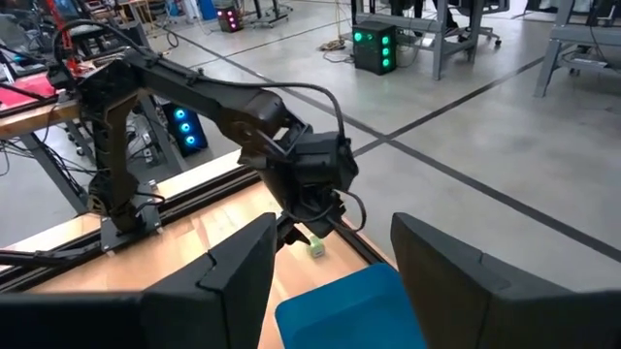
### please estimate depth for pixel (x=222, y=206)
about 0.75 m

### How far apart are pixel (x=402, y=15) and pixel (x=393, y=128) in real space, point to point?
about 1.66 m

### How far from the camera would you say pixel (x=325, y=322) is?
about 0.49 m

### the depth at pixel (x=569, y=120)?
about 2.34 m

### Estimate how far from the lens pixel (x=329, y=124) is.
about 2.77 m

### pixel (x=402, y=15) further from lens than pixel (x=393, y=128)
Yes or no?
yes

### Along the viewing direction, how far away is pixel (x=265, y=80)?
about 3.87 m

